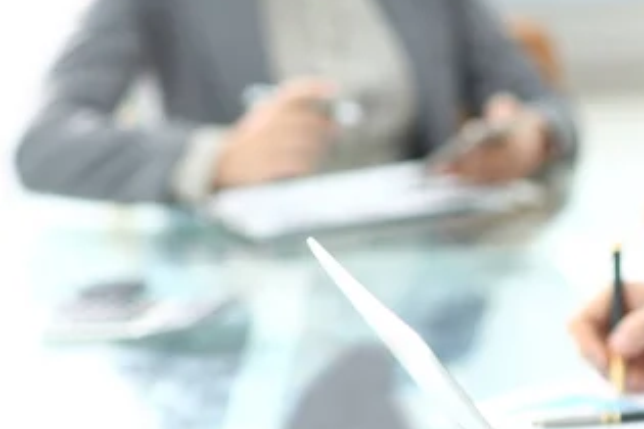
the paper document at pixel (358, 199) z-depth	2.24 m
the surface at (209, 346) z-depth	1.82 m
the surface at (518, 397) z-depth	1.64 m
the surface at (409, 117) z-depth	2.59 m
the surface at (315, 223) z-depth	2.16 m
